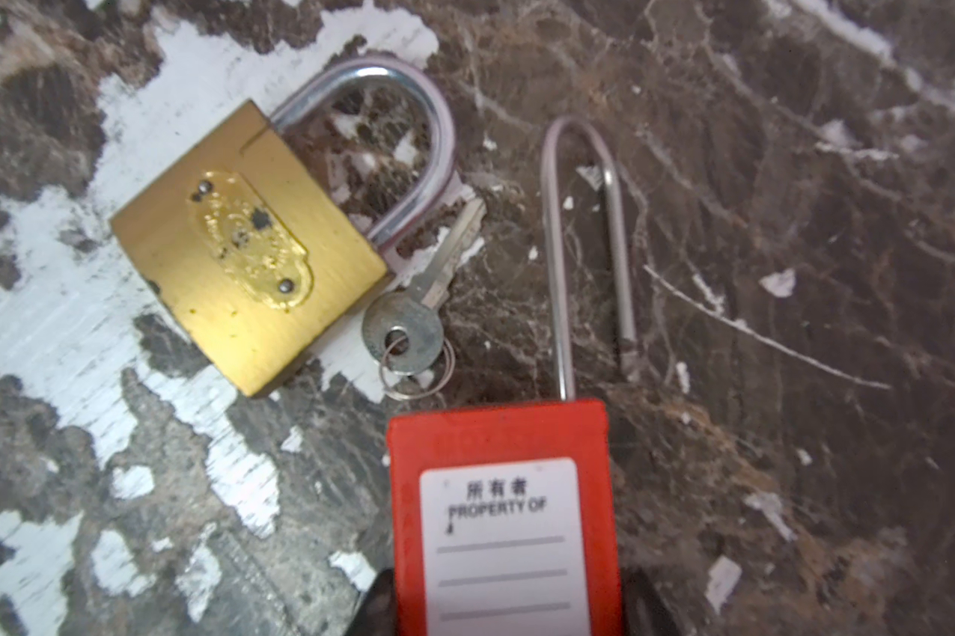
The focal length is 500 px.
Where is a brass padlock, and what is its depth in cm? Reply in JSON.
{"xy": [253, 258], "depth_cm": 10.3}
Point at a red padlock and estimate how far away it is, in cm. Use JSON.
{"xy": [503, 510], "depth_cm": 8.5}
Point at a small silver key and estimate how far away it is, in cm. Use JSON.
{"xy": [403, 314], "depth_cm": 11.9}
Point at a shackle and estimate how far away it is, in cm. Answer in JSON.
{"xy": [563, 124], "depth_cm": 12.4}
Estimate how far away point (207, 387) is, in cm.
11.8
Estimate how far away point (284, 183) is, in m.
0.105
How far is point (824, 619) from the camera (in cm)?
11.9
